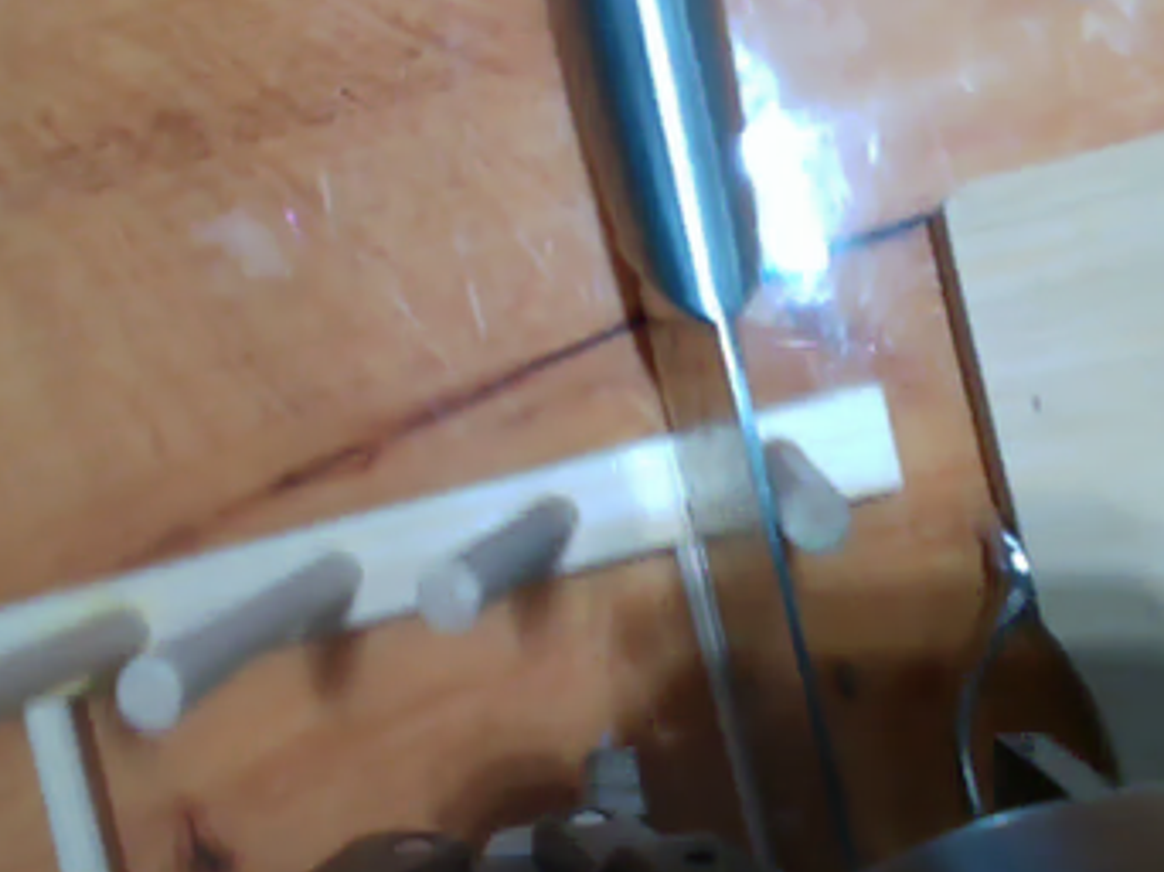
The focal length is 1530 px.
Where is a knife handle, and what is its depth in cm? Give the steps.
Position in the image: (655, 66)
Endpoints: (572, 73), (730, 48)
Apparent span = √((730 - 572)² + (73 - 48)²) = 160 px
Actual span ≈ 2.1 cm
Distance from the camera = focal length · actual span / apparent span = 1530 · 2.1 / 160 = 20.1 cm
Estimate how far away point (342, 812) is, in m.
0.308
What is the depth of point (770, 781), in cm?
29.6
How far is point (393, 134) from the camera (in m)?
0.305
